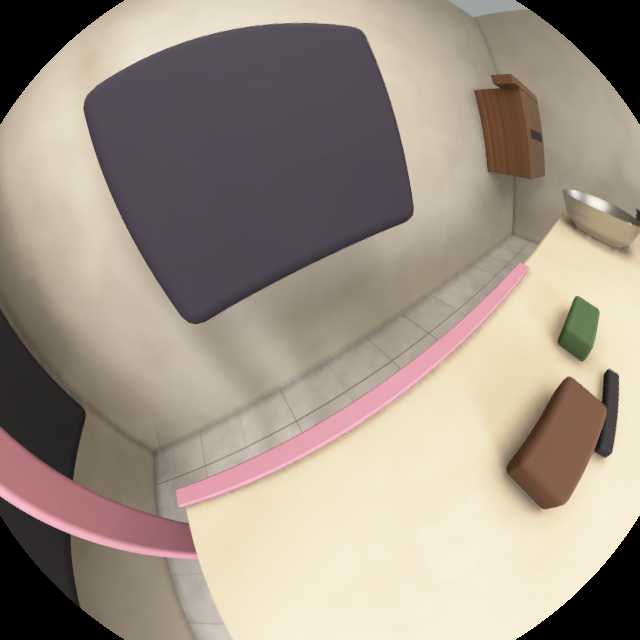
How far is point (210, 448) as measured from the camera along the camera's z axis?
1039 mm

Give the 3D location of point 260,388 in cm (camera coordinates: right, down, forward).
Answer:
(-33.3, 38.3, 119.6)

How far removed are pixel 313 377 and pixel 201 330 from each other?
2.188 feet

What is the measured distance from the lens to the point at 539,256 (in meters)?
0.350

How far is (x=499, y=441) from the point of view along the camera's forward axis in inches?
6.40

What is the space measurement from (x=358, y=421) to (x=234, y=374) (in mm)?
979

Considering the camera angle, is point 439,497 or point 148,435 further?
point 148,435

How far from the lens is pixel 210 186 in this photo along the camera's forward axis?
13.89 inches

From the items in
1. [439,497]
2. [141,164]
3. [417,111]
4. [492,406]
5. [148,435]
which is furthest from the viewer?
[148,435]

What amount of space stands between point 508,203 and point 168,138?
2700mm

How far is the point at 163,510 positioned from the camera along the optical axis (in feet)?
2.402

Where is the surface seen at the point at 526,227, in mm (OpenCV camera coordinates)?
(2243, -1005, 1574)

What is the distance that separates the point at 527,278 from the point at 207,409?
1441mm

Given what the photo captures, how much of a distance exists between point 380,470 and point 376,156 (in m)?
0.640

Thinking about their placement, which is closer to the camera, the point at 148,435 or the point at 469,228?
the point at 148,435

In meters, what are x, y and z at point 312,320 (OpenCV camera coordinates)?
(-0.038, 0.003, 1.133)

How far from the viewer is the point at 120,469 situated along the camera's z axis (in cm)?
68.9

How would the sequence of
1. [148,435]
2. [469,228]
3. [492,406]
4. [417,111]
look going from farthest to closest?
[469,228] → [148,435] → [417,111] → [492,406]

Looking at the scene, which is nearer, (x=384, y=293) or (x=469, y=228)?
(x=384, y=293)

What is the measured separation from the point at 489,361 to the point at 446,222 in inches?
53.70

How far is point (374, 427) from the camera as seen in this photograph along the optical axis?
23.2 centimetres

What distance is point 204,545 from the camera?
0.479 ft

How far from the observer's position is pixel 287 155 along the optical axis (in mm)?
385
